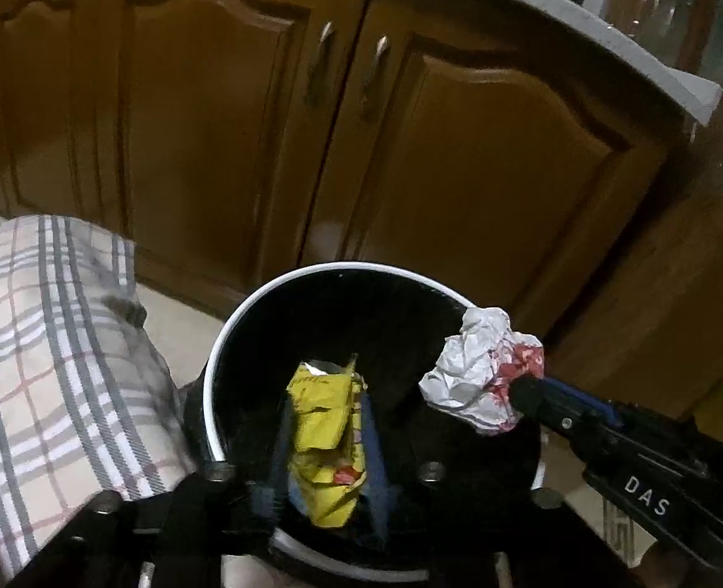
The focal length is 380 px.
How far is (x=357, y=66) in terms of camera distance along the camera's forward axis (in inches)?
16.97

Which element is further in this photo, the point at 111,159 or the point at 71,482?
the point at 111,159

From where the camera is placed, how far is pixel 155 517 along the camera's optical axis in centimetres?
6.3

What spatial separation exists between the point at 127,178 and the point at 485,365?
0.714 meters

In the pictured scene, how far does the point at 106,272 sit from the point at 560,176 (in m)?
0.544

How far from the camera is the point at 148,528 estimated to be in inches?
2.34

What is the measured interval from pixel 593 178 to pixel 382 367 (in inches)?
15.99

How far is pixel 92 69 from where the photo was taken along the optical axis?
46.9 centimetres

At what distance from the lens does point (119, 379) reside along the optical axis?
0.561 ft

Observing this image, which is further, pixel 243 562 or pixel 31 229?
pixel 31 229

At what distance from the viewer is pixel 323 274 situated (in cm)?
25.3

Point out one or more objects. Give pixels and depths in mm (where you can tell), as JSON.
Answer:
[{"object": "floor before brown cupboard doors", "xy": [230, 113], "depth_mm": 502}, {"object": "bench", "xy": [644, 62]}, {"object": "yellow wrapper", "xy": [325, 442], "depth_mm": 117}, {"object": "bin", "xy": [241, 323], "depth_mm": 206}, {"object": "plaid cloth", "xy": [50, 343], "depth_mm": 164}]

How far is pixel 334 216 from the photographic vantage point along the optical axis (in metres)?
0.586

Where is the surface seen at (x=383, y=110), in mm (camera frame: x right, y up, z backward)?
(34, 242, -464)

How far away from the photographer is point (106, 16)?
401 millimetres

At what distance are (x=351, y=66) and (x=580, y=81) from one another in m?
0.298

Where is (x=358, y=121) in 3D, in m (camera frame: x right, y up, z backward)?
(0.000, 0.233, -0.481)

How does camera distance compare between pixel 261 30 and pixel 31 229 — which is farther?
pixel 261 30
